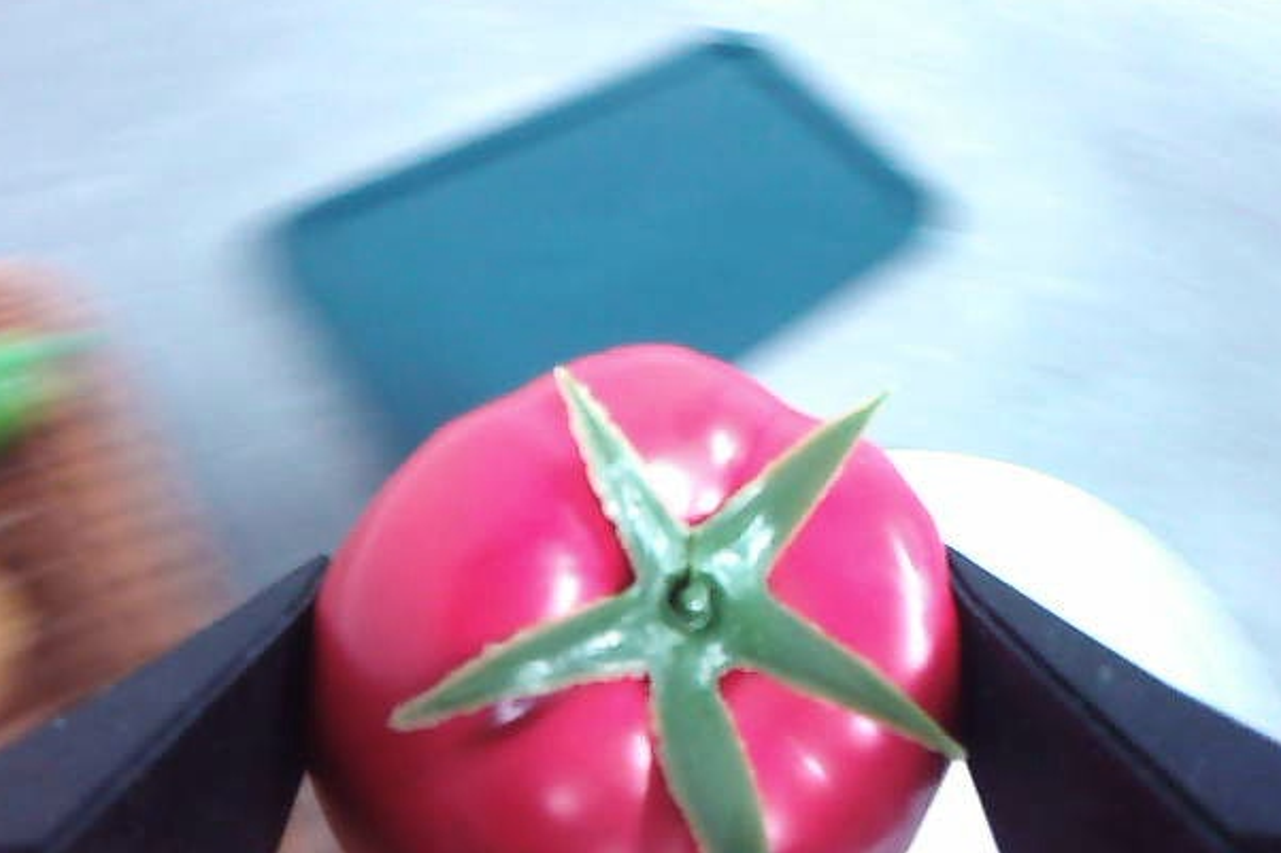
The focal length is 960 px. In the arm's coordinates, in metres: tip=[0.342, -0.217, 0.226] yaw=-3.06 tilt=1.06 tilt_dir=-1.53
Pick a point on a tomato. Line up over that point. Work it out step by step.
Tomato: at (643, 624)
Spot straight below the gripper: (645, 577)
Error right in the image ≈ -0.003 m
Error up in the image ≈ -0.021 m
Image right, in the arm's axes = (cos(yaw), sin(yaw)) = (cos(-3.06), sin(-3.06)) = (-0.997, -0.082)
Image up, in the arm's axes = (-sin(yaw), cos(yaw)) = (0.082, -0.997)
Move = error right * image right + error up * image up = -0.003 * (-0.997, -0.082) + (-0.021) * (0.082, -0.997) = (0.001, 0.021) m
New position = tip + move = (0.342, -0.217) + (0.001, 0.021) = (0.343, -0.196) m
Length of the move = sqrt(0.001^2 + 0.021^2) = 0.021 m
Lined up already (within 0.02 m)? 0.021 >= 0.02, so no
